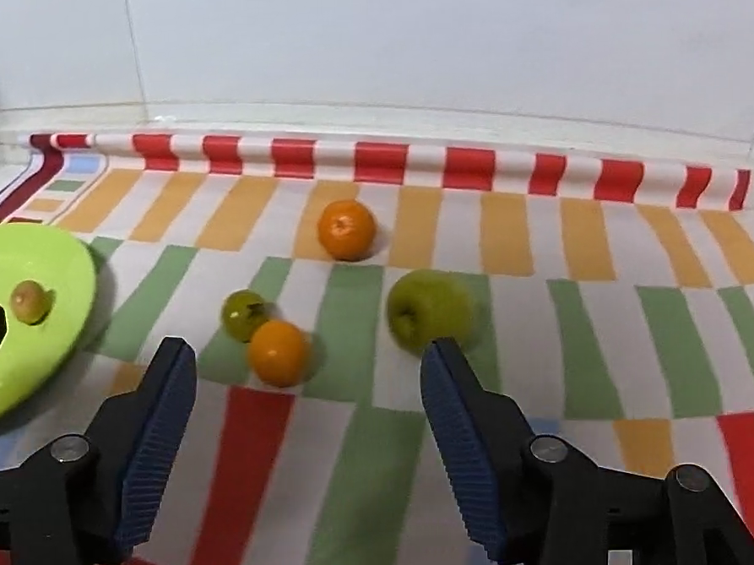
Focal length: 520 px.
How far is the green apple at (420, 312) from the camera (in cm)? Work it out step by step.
Real size: about 4.6 cm
Opposite edges: (388, 321), (471, 300)
Size in pixels = sqrt((471 - 388)^2 + (321 - 300)^2) = 86 px
Distance from the camera = focal length * real size / size in pixels = 520 * 4.6 / 86 = 27.8 cm
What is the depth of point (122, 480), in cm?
7.1
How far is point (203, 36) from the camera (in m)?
0.431
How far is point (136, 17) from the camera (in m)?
0.433
